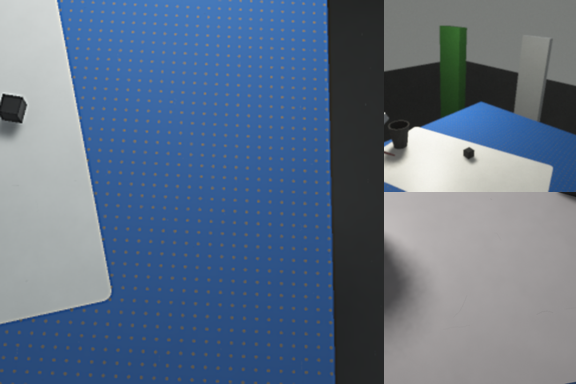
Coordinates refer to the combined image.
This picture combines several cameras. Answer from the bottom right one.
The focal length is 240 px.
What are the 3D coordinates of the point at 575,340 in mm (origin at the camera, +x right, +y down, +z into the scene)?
(94, 52, 225)

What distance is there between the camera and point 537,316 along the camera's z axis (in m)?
0.234

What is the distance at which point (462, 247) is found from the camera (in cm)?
26.5

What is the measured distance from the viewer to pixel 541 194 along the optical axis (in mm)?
312

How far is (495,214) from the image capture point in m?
0.290

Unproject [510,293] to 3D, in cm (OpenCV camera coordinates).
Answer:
(3.2, 0.6, 24.3)

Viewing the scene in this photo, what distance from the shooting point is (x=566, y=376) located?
210mm

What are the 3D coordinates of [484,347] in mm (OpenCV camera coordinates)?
(4, 55, 217)

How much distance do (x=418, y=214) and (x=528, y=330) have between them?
0.182m

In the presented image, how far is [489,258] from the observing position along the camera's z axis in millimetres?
261

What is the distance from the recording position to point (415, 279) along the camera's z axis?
0.244m

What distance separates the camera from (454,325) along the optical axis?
0.225 meters

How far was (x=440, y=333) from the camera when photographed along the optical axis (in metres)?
0.221
